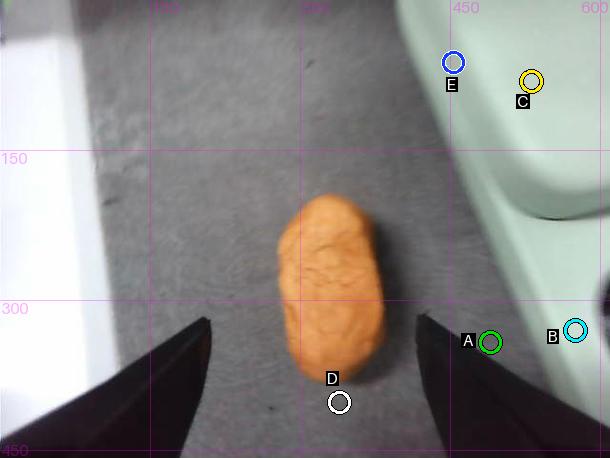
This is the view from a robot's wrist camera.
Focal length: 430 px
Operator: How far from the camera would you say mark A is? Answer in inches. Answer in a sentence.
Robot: That's 8.9 inches.
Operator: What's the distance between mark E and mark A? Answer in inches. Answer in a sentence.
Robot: I get 5.6 inches.
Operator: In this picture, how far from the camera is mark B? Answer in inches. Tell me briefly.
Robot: 6.8 inches.
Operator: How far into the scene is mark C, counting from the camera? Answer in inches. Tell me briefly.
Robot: About 7.0 inches from the camera.
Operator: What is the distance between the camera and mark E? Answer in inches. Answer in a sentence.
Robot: It's 8.0 inches away.
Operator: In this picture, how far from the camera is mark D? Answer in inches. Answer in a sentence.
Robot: It's roughly 8.8 inches from the lens.
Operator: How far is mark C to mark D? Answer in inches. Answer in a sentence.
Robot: It's about 6.9 inches.
